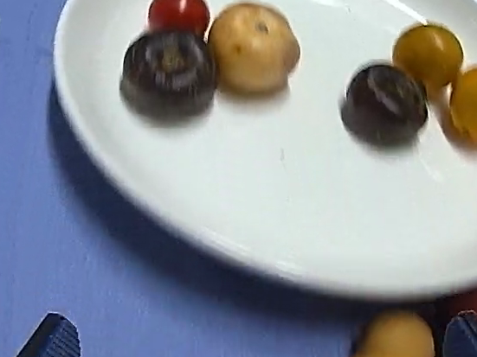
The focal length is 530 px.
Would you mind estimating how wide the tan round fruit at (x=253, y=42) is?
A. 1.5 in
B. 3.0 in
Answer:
A
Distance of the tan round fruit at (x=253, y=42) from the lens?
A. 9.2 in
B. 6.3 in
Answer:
A
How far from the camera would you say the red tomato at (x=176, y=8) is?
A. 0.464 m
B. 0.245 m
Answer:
B
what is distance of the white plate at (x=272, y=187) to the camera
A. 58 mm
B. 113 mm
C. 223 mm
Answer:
C
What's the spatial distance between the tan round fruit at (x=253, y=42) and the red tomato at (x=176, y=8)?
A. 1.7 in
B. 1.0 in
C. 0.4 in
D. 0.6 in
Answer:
A
